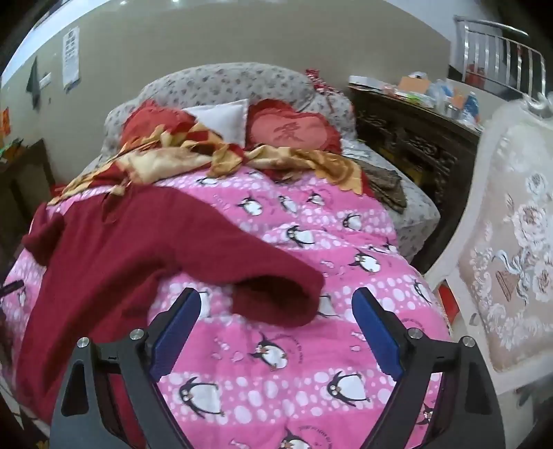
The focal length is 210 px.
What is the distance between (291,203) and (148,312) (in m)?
0.343

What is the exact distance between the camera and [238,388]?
0.193 m

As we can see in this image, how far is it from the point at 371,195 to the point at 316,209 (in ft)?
0.498

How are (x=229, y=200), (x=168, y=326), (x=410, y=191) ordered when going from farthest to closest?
(x=410, y=191)
(x=229, y=200)
(x=168, y=326)

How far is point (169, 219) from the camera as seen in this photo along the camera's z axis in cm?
33.9

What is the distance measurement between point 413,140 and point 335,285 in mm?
876

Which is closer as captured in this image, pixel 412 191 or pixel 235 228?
pixel 235 228

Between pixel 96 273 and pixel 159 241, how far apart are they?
16.0cm

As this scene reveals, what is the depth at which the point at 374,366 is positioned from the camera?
0.667 feet

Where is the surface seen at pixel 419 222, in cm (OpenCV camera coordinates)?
(44.7, -2.9, 56.4)

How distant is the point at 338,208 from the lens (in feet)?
1.501

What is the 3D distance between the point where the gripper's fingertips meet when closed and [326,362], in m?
0.161

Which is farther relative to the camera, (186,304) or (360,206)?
(360,206)

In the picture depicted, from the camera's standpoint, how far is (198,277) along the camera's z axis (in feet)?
0.915

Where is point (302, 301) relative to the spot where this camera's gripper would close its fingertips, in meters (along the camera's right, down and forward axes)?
(0.030, 0.048, 0.120)

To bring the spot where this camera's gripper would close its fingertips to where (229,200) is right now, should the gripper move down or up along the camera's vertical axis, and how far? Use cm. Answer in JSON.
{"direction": "up", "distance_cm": 9.7}

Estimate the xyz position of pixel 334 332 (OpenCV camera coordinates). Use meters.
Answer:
(0.072, 0.127, 0.243)

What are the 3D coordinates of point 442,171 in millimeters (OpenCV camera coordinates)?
(689, -253, 663)

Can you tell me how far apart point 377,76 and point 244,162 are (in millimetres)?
1300

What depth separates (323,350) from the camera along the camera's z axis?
0.229m

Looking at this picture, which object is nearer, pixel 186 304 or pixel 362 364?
pixel 186 304

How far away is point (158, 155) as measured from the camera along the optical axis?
478 millimetres

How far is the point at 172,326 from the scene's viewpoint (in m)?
0.077

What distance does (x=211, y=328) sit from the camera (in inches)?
9.84

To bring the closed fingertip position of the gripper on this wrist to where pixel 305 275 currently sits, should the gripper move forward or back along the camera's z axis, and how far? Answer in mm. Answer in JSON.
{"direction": "forward", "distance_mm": 118}

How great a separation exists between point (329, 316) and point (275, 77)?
1027 mm

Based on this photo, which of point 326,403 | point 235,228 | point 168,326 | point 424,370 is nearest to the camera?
point 424,370
